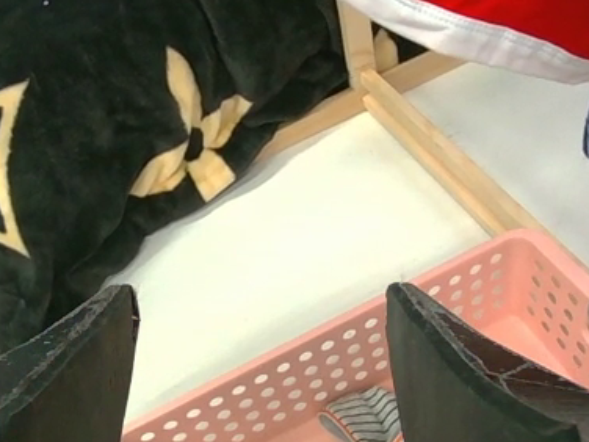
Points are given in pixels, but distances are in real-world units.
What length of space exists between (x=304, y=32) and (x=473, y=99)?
17.2 centimetres

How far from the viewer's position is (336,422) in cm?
42.7

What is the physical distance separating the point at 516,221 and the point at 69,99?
1.122 ft

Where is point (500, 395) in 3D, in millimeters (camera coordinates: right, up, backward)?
(25, -22, -85)

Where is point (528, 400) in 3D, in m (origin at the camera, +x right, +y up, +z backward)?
(0.028, -0.022, -0.083)

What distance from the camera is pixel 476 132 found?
0.606 m

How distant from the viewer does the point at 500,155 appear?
1.914 ft

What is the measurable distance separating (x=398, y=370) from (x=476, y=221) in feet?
1.376

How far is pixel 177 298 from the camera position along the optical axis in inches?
21.59

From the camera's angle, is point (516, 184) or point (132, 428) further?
point (516, 184)

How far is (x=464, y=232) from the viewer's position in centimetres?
53.7

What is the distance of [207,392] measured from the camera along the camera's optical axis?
1.284 feet

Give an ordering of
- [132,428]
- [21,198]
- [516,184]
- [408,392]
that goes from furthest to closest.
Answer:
[516,184]
[21,198]
[132,428]
[408,392]

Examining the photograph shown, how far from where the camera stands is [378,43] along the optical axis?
2.068 ft

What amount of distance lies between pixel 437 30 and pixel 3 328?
0.386 metres

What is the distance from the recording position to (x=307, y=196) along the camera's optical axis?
0.596 meters

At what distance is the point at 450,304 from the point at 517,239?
59 millimetres

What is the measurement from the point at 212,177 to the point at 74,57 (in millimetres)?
154

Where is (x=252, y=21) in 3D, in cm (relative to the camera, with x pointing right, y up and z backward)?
(-3.5, 16.5, -55.9)

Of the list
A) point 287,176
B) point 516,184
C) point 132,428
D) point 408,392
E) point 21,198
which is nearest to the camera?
point 408,392

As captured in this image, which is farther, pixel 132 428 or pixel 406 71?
pixel 406 71

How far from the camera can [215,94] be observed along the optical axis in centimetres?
56.7

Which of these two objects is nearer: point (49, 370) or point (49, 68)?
point (49, 370)
